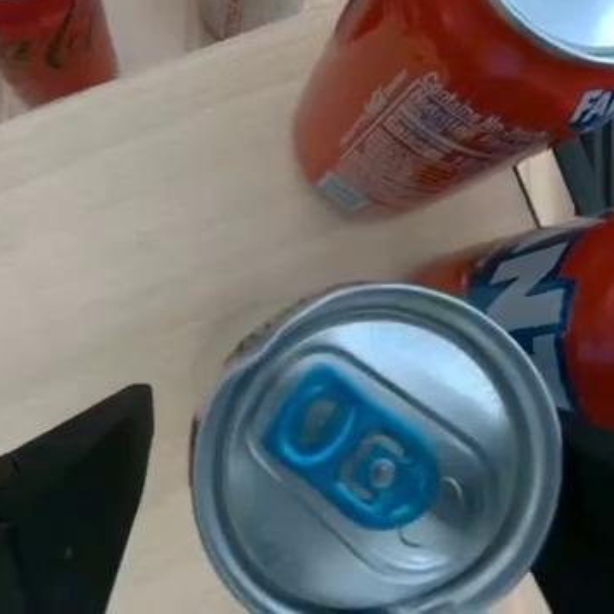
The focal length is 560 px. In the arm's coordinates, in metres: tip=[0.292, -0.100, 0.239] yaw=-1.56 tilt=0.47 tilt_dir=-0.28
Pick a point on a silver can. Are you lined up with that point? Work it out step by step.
Silver can: at (376, 456)
Where the gripper would land: (319, 401)
Error right in the image ≈ 0.000 m
Error up in the image ≈ -0.004 m
Image right, in the arm's axes = (cos(yaw), sin(yaw)) = (cos(-1.56), sin(-1.56)) = (0.011, -1.000)
Image up, in the arm's axes = (-sin(yaw), cos(yaw)) = (1.000, 0.011)
Move = error right * image right + error up * image up = 0.000 * (0.011, -1.000) + (-0.004) * (1.000, 0.011) = (-0.004, 0.000) m
Goal = tip + move = (0.292, -0.100) + (-0.004, 0.000) = (0.288, -0.100) m
Distance to move = sqrt((-0.004)^2 + 0.000^2) = 0.004 m
Lined up (within 0.02 m)? 0.004 < 0.02, so yes
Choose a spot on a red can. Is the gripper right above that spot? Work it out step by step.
Red can: at (42, 30)
Where the gripper would land: (319, 401)
Error right in the image ≈ -0.090 m
Error up in the image ≈ 0.151 m
Image right, in the arm's axes = (cos(yaw), sin(yaw)) = (cos(-1.56), sin(-1.56)) = (0.011, -1.000)
Image up, in the arm's axes = (-sin(yaw), cos(yaw)) = (1.000, 0.011)
Move = error right * image right + error up * image up = -0.090 * (0.011, -1.000) + 0.151 * (1.000, 0.011) = (0.150, 0.092) m
Goal = tip + move = (0.292, -0.100) + (0.150, 0.092) = (0.442, -0.008) m
Distance to move = sqrt(0.150^2 + 0.092^2) = 0.176 m
Lined up (within 0.02 m)? 0.176 >= 0.02, so no
